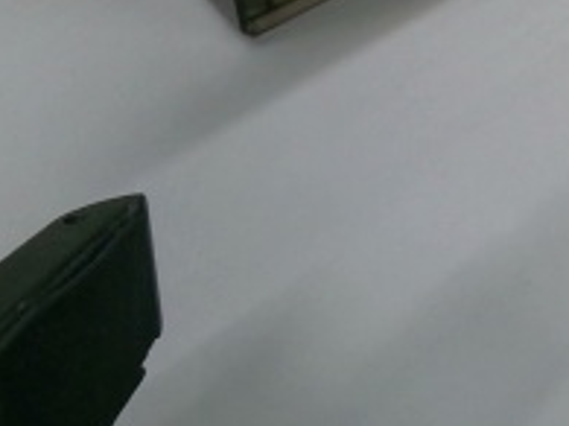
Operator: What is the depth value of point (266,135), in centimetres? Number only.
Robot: 14.8
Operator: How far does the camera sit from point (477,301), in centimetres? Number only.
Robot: 12.5
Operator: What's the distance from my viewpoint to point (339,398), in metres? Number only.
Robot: 0.120
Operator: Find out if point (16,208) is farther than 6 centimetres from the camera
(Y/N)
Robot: Y
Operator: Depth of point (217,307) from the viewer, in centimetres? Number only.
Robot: 13.1
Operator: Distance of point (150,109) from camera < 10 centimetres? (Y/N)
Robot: N
